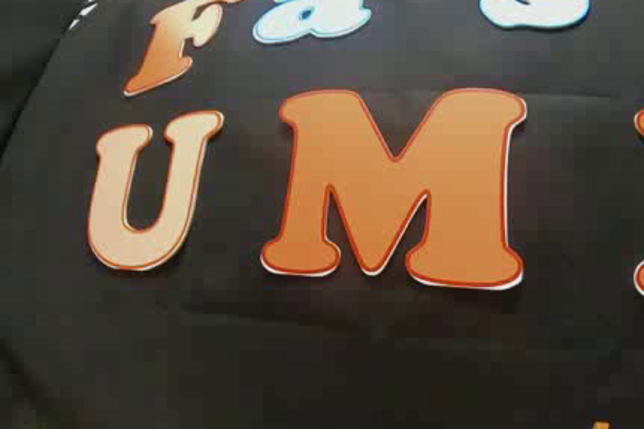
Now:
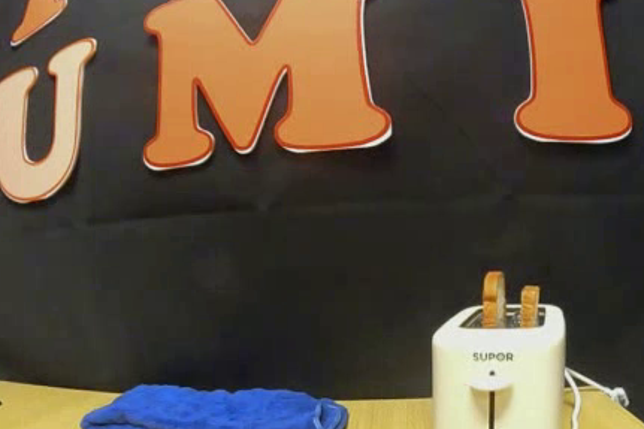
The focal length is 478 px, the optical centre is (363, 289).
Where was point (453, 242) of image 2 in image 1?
[558, 388]
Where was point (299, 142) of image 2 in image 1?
[429, 274]
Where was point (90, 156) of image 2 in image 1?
[199, 237]
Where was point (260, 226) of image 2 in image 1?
[374, 346]
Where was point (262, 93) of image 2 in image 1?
[398, 215]
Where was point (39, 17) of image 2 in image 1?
[159, 71]
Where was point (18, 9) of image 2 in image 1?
[135, 56]
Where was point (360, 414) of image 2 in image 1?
out of view
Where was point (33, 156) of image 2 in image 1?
[134, 222]
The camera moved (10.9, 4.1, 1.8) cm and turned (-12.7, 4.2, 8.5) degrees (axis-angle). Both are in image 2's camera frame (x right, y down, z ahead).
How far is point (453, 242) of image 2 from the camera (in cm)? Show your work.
Same point in image 1: (558, 388)
Lens distortion: too large to triangulate
Depth ≈ 59.4 cm
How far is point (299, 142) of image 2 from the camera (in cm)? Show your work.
Same point in image 1: (429, 274)
Lens distortion: too large to triangulate
Depth ≈ 60.7 cm
